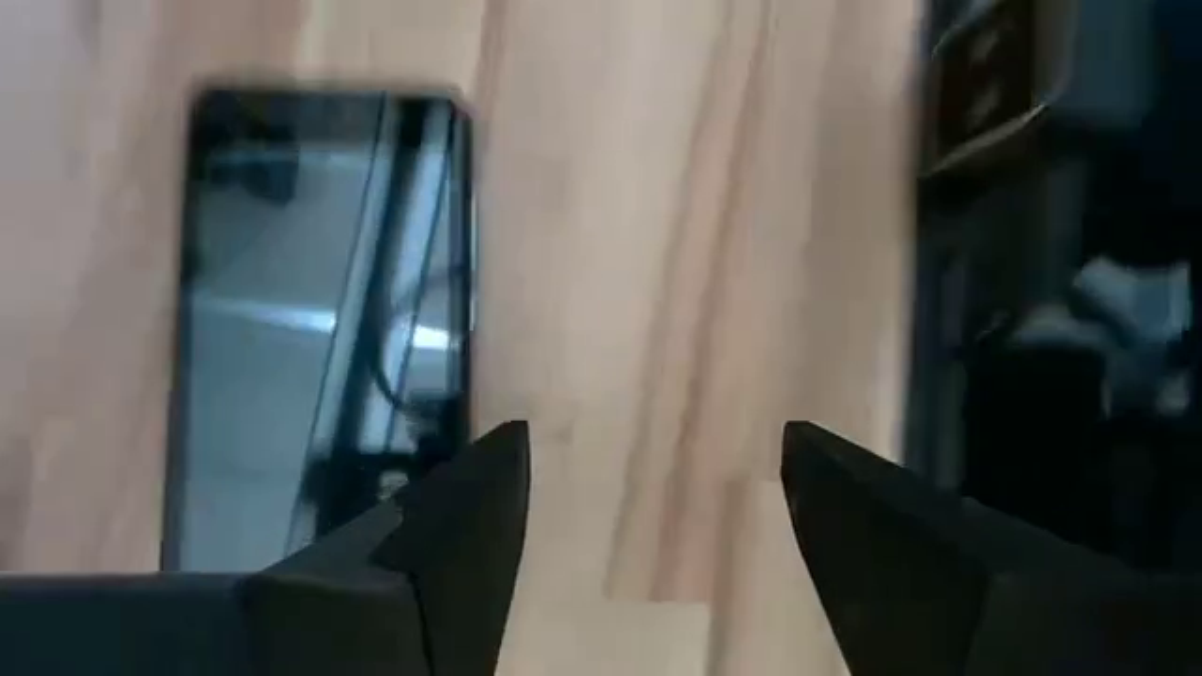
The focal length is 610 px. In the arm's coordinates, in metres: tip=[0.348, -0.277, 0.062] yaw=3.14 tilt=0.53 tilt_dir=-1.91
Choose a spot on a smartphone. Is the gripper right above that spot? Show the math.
Smartphone: at (322, 322)
Spot straight below the gripper: (594, 444)
Gap right in the picture ≈ -0.079 m
Gap up in the picture ≈ 0.035 m
Picture right, in the arm's axes = (cos(yaw), sin(yaw)) = (cos(3.14), sin(3.14)) = (-1.000, 0.002)
Picture up, in the arm's axes = (-sin(yaw), cos(yaw)) = (-0.002, -1.000)
Move = gap right · picture right + gap up · picture up = -0.079 · (-1.000, 0.002) + 0.035 · (-0.002, -1.000) = (0.079, -0.035) m
Target = tip + move = (0.348, -0.277) + (0.079, -0.035) = (0.427, -0.312) m
Distance to move = √(0.079² + (-0.035)²) = 0.086 m
Lined up (within 0.02 m)? 0.086 ≥ 0.02, so no
